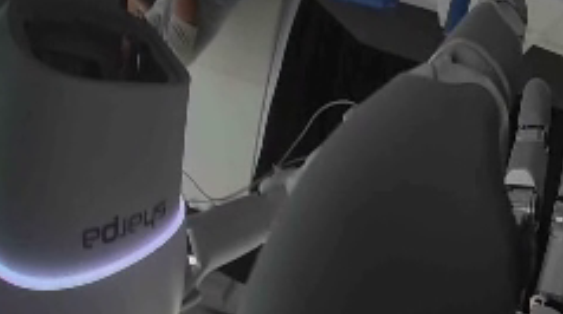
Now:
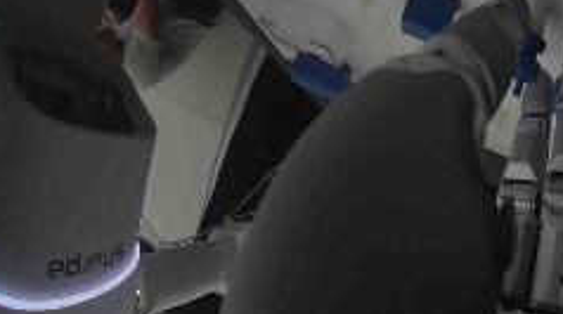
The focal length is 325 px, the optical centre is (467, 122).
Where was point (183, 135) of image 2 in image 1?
[224, 101]
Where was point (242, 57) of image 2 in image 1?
[275, 14]
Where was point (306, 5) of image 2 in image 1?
out of view
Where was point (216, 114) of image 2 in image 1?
[255, 74]
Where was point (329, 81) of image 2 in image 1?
out of view
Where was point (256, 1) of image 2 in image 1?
out of view
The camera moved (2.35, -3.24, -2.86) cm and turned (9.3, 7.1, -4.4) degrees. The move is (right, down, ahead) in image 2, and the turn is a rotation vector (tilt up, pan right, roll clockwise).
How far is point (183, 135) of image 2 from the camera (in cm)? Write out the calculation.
Same point in image 1: (224, 101)
Lens distortion: too large to triangulate
Estimated depth ≈ 138.2 cm
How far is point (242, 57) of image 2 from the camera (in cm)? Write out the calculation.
Same point in image 1: (275, 14)
Lens distortion: too large to triangulate
Estimated depth ≈ 150.0 cm
